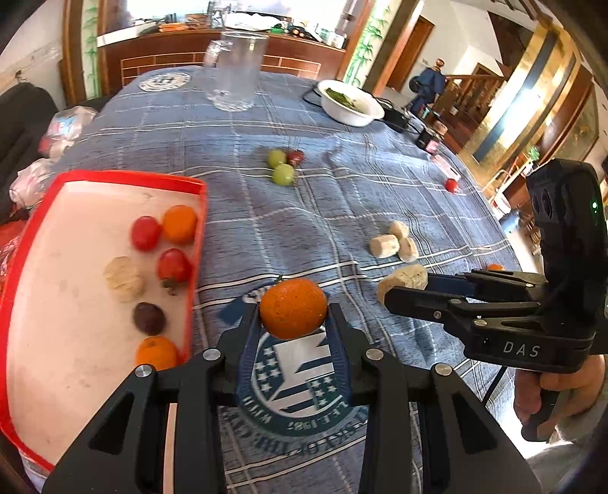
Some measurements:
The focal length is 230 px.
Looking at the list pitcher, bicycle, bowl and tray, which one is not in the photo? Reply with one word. Bicycle
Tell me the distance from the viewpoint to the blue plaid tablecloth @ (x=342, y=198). Approximately 291 mm.
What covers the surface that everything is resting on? A blue cloth with pale lines
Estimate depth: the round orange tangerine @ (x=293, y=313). The depth is 105 mm.
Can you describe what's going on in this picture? A black gripper is holding a round orange fruit over a table, while a hand at the right holds another black gripper marked DAS. A red-rimmed tray with several small fruits sits on the left, and more small items, a clear pitcher and a white bowl are spread across the table. A wooden staircase and furniture are visible in the background.
